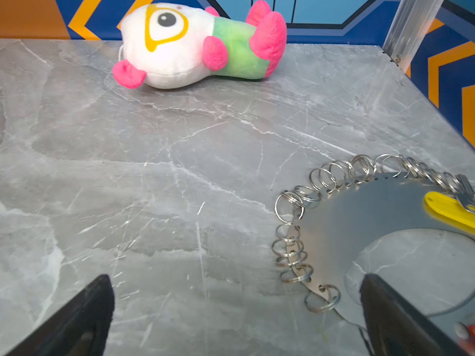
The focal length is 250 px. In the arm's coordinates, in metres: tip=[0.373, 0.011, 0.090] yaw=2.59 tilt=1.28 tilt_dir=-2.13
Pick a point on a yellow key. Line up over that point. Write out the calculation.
Yellow key: pixel (446, 205)
Spot straight below the gripper: (230, 336)
Offset right in the picture: about 0.178 m
Offset up in the picture: about 0.081 m
Picture right, in the arm's axes = (cos(yaw), sin(yaw)) = (cos(2.59), sin(2.59)) = (-0.852, 0.524)
Picture up, in the arm's axes = (-sin(yaw), cos(yaw)) = (-0.524, -0.852)
Move = offset right * picture right + offset up * picture up = 0.178 * (-0.852, 0.524) + 0.081 * (-0.524, -0.852) = (-0.194, 0.024) m
Goal = tip + move = (0.373, 0.011) + (-0.194, 0.024) = (0.179, 0.035) m
Distance to move = sqrt((-0.194)^2 + 0.024^2) = 0.195 m
Lined up already (within 0.02 m)? 0.195 >= 0.02, so no
